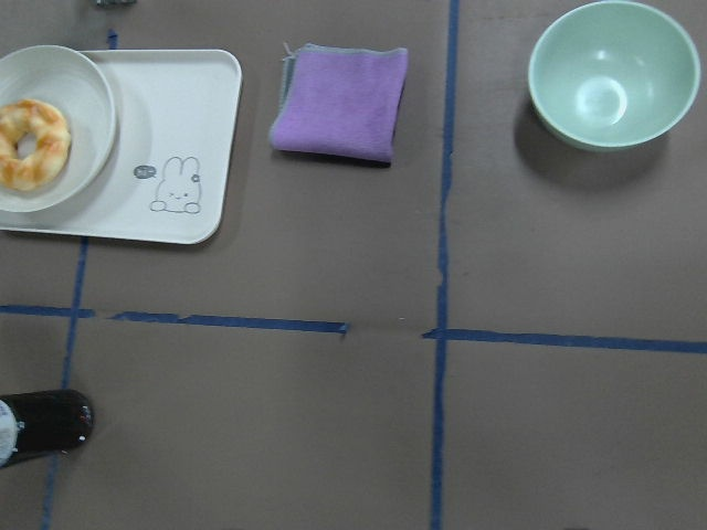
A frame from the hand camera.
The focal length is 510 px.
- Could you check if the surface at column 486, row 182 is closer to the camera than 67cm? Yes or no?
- yes
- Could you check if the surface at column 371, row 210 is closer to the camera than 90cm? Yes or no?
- yes
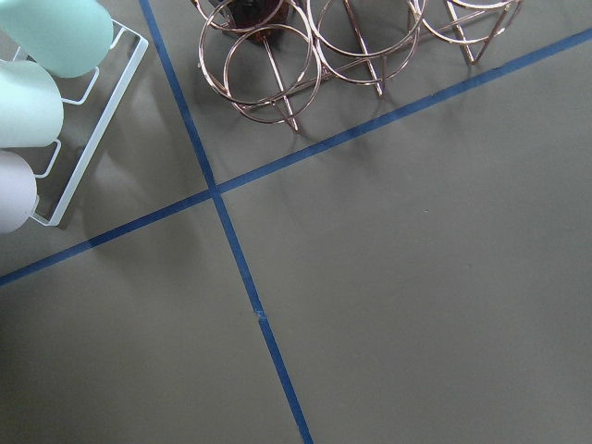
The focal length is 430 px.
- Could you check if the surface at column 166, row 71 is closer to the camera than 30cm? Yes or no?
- no
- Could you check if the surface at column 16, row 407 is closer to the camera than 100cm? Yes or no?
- yes
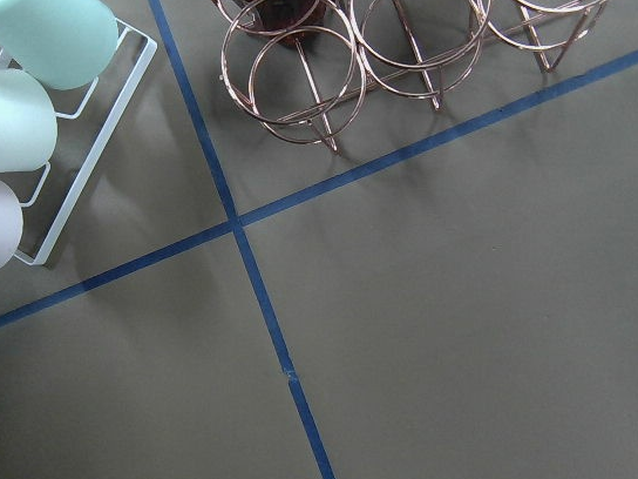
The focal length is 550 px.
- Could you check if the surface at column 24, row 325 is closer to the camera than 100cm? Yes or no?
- yes
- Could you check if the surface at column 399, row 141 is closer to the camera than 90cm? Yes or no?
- yes
